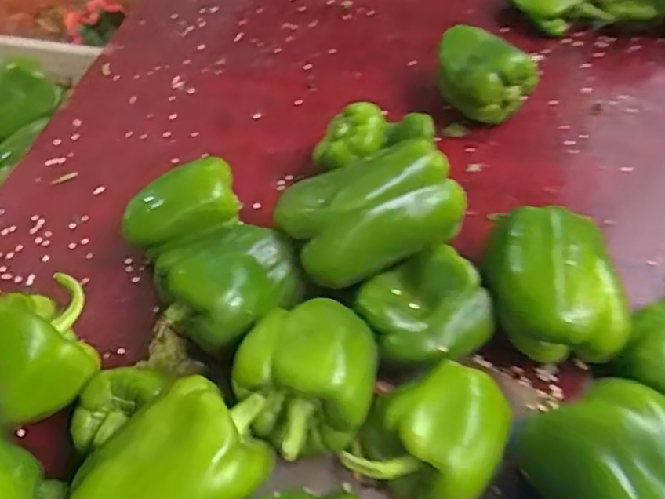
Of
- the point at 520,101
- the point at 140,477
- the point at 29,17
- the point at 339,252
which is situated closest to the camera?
the point at 140,477

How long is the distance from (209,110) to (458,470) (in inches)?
16.65

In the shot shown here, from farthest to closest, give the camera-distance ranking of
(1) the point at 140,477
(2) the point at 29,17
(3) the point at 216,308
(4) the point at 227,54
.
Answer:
(2) the point at 29,17 > (4) the point at 227,54 > (3) the point at 216,308 > (1) the point at 140,477

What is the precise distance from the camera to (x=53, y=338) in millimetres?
335

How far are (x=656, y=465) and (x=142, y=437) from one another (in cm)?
24.9

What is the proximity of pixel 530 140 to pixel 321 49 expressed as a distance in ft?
0.84

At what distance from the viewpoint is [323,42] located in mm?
648

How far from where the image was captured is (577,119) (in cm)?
55.9

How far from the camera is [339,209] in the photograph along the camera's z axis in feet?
1.17

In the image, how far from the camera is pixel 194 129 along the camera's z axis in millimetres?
546

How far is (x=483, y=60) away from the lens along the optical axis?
50.4 cm

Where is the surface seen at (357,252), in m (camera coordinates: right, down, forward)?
(0.016, 0.002, 0.375)

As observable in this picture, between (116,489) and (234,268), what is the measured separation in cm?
13.9

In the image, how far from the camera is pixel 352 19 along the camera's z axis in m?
0.67

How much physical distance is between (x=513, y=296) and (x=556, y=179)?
207 mm

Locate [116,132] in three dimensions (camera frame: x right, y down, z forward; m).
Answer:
(-0.207, -0.112, 0.543)

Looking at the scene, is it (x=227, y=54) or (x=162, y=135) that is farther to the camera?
(x=227, y=54)

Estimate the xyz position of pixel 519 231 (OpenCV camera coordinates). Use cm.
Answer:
(12.0, -1.1, 36.2)

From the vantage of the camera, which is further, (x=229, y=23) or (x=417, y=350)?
(x=229, y=23)

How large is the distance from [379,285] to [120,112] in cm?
34.3

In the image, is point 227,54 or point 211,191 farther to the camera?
point 227,54

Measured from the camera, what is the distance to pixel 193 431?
275 millimetres

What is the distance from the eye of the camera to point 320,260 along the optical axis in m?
0.38
